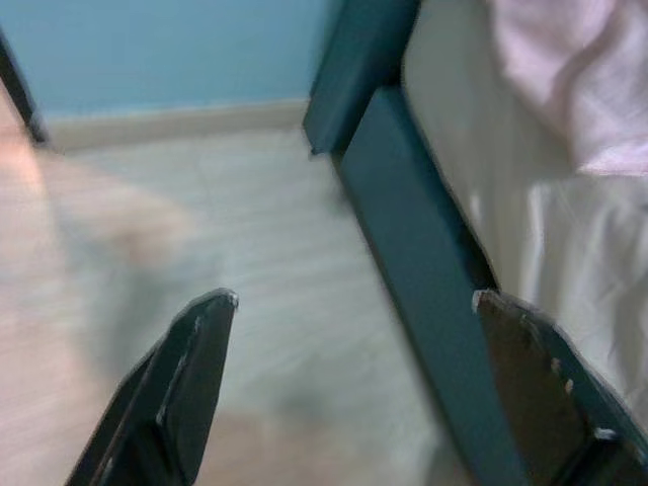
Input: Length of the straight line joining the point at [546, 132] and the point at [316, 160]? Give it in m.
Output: 0.522 m
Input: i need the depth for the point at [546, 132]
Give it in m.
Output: 0.356 m
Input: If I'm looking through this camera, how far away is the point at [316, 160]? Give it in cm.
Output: 82.9 cm
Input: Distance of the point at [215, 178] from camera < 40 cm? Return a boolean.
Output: false
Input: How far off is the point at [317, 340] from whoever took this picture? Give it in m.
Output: 0.670 m
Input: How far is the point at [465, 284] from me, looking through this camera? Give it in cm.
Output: 50.5 cm
